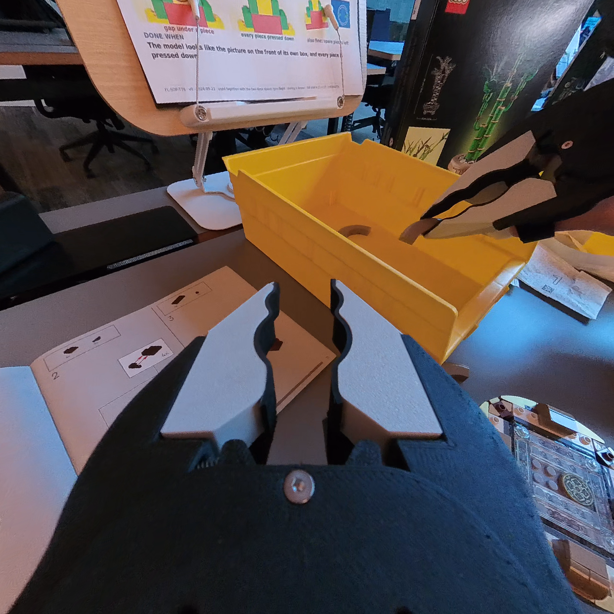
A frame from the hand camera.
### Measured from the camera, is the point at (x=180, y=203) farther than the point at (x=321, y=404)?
yes

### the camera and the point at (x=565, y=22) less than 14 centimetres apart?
no

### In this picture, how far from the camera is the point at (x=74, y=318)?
25.0 centimetres

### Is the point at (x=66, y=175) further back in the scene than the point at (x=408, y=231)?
yes

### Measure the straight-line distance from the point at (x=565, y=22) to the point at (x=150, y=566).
56.8 centimetres

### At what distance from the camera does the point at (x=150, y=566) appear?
4.1 centimetres

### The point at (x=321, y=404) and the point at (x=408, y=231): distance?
19.0 centimetres

